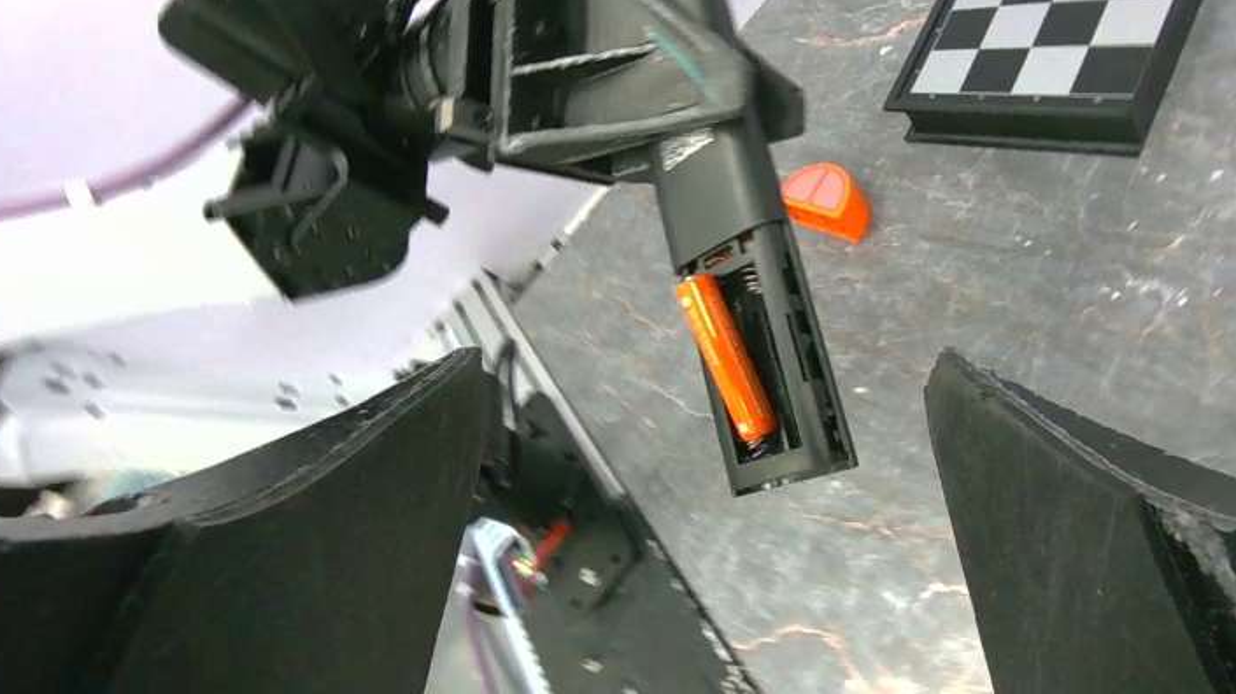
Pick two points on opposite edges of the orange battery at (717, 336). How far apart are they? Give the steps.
Physical span ~ 4.4 cm
Edge pixels: (690, 275), (762, 439)
Apparent span = sqrt((762 - 690)**2 + (439 - 275)**2) = 179 px
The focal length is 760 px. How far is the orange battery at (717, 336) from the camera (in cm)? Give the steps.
Distance from the camera = focal length * physical span / apparent span = 760 * 4.4 / 179 = 18.7 cm
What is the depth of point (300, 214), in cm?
30.9
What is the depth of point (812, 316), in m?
0.181
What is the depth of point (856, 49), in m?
0.622
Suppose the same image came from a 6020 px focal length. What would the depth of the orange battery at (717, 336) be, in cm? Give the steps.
Distance from the camera = focal length * physical span / apparent span = 6020 * 4.4 / 179 = 148.0 cm
